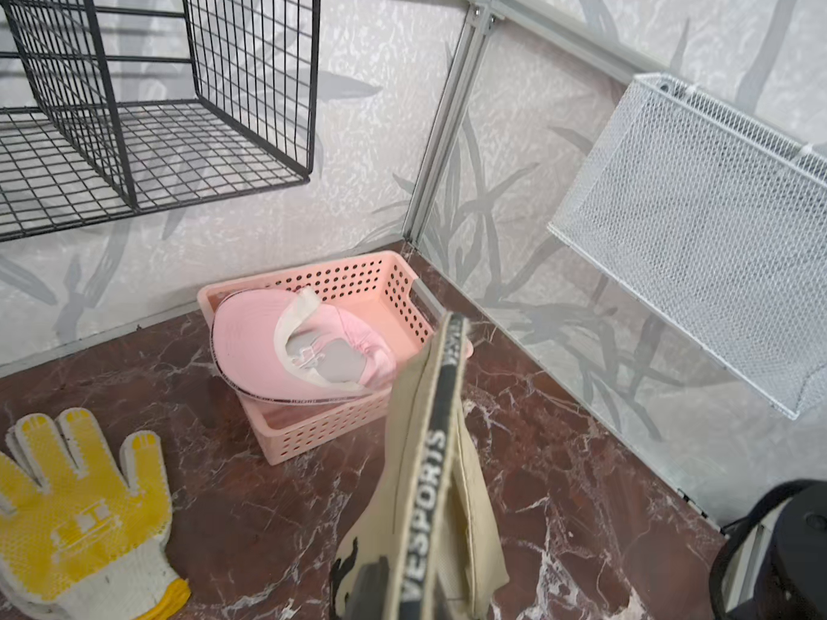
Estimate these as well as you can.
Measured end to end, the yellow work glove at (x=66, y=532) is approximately 0.230 m.
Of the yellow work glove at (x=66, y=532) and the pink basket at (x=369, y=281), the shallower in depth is the yellow work glove.
